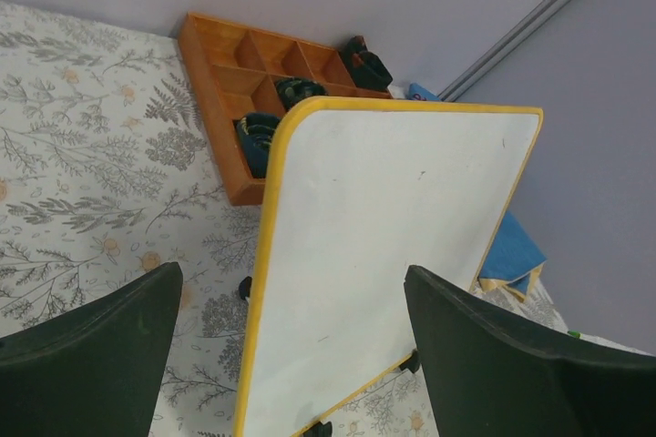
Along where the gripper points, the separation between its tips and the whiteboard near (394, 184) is 10.7 centimetres.
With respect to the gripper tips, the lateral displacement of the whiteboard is 6.4 centimetres to the right.
